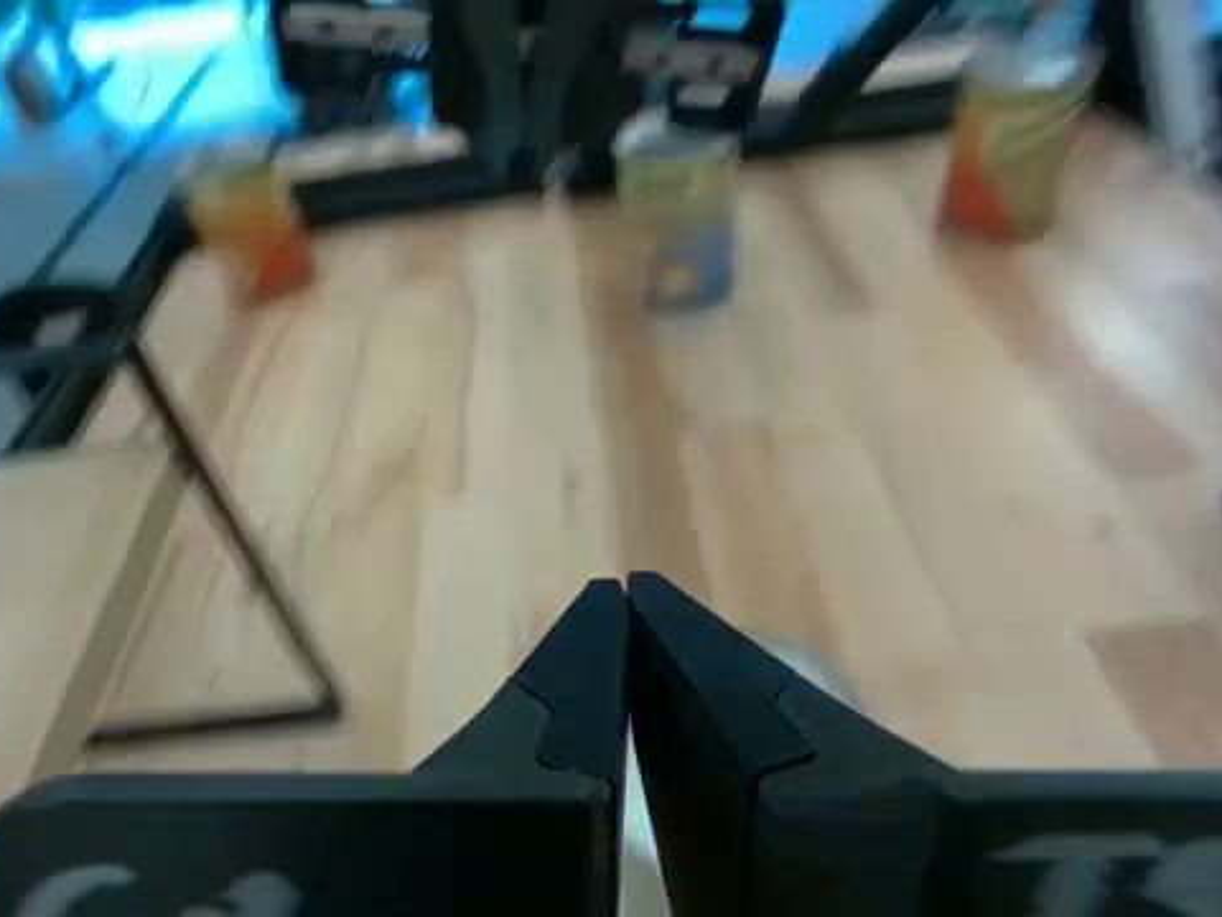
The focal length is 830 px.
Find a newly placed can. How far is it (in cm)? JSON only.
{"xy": [678, 164], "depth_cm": 44.1}
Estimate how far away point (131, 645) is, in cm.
37.3
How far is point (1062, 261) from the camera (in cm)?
49.0
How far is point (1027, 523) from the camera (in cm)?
35.2
